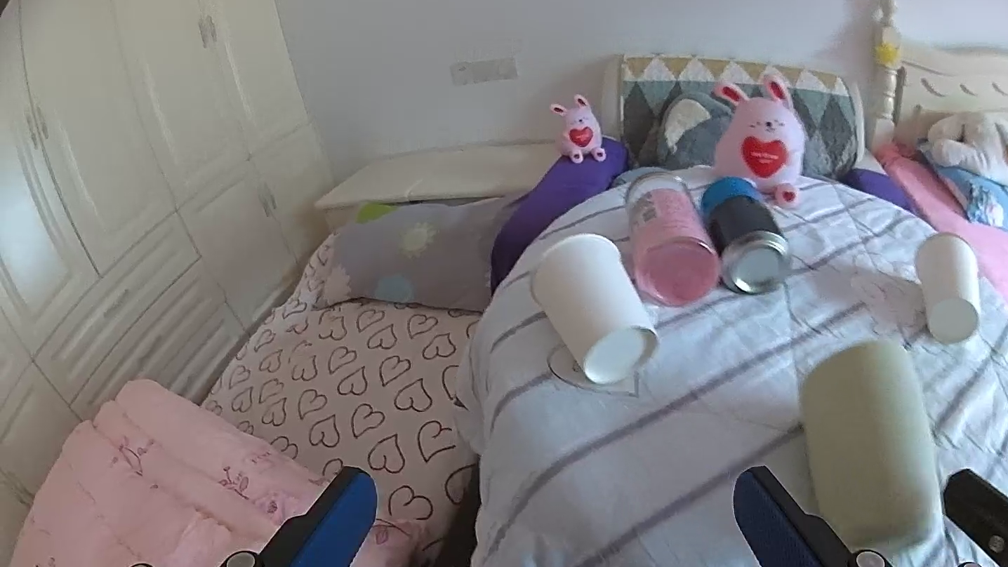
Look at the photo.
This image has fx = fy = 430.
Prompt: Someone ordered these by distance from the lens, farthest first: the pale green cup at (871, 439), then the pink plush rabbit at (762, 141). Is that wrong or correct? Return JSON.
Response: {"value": "wrong"}

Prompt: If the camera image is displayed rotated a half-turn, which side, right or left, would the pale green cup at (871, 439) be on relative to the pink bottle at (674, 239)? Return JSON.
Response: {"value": "left"}

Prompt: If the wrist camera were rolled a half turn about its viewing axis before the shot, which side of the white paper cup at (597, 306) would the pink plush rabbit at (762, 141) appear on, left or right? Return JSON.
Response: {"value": "left"}

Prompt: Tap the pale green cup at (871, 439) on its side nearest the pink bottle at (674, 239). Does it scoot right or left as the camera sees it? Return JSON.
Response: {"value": "right"}

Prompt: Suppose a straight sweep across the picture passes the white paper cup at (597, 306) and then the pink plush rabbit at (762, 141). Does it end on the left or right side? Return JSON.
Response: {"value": "right"}

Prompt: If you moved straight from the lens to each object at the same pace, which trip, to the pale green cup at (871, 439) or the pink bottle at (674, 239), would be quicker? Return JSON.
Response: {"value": "the pale green cup"}

